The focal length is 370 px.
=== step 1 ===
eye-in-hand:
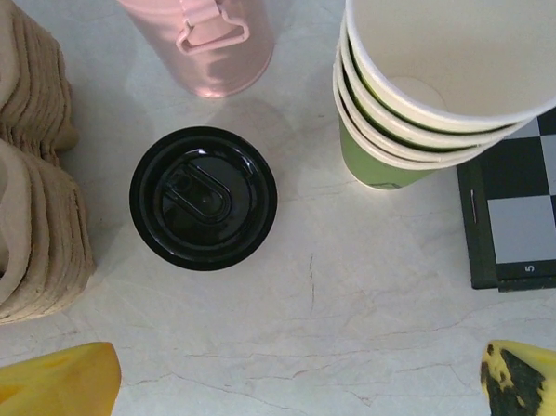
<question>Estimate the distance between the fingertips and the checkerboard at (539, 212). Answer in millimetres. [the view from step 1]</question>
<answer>My estimate: 215 millimetres.</answer>
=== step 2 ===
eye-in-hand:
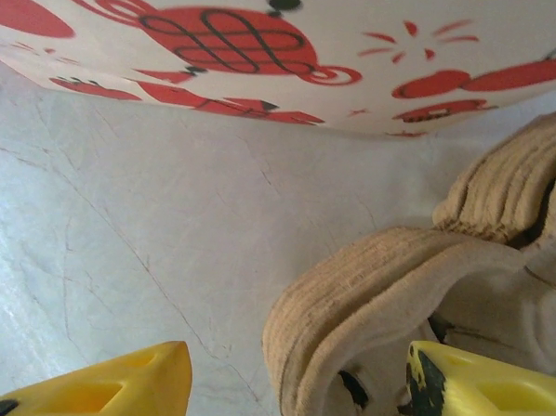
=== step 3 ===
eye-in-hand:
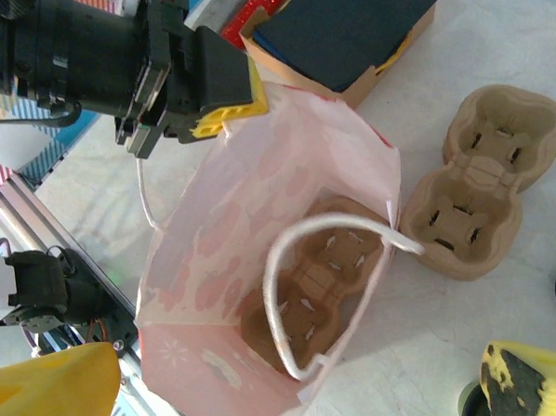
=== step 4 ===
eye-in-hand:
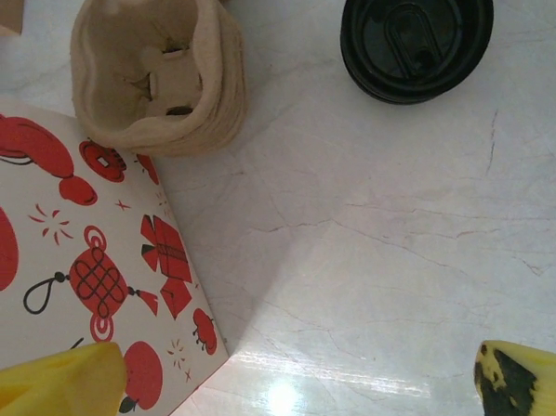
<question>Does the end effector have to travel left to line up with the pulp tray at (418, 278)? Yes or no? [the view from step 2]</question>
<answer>No</answer>
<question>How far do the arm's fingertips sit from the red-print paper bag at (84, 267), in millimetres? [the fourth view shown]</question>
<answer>Looks like 146 millimetres.</answer>
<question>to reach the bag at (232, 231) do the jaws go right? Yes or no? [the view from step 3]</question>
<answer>No</answer>
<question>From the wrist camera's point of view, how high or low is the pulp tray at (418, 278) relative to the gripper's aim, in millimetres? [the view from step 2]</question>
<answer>Offset is 5 millimetres up.</answer>
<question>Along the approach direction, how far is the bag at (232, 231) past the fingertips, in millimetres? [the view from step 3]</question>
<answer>224 millimetres along the approach axis.</answer>
